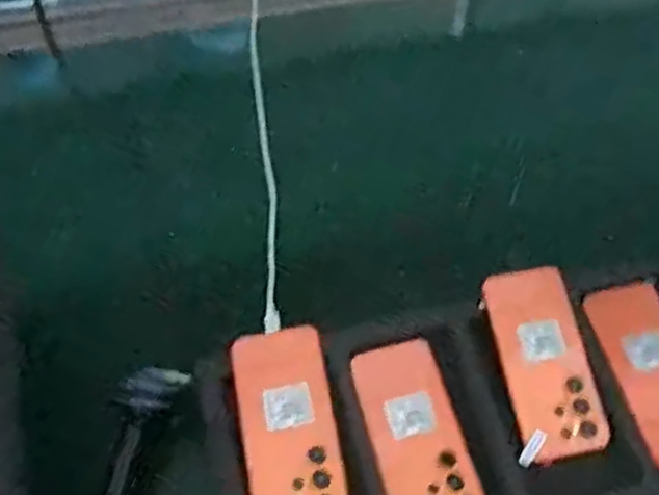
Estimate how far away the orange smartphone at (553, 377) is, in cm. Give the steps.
Opposite edges: (518, 270), (570, 456)
Actual size across the view ≈ 18.0 cm
Size in the image = sqrt((570 - 518)^2 + (456 - 270)^2) = 193 px
Focal length ≈ 730 px
Depth = focal length * actual size / size in the image = 730 * 18.0 / 193 = 68.1 cm
